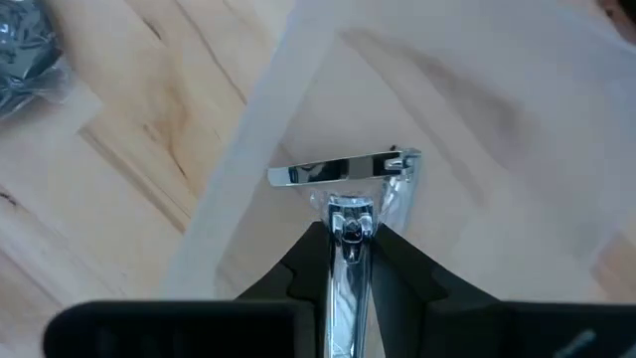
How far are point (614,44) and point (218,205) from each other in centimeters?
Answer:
22.8 cm
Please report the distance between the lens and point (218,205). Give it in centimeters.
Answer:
17.5 cm
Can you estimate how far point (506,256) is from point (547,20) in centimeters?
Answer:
12.8 cm
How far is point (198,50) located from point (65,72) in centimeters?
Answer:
7.0 cm
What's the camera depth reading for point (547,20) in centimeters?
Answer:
16.8 cm
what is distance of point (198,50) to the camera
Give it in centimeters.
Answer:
16.7 cm
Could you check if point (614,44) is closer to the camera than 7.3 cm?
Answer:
no
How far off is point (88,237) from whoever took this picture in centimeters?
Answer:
17.5 cm
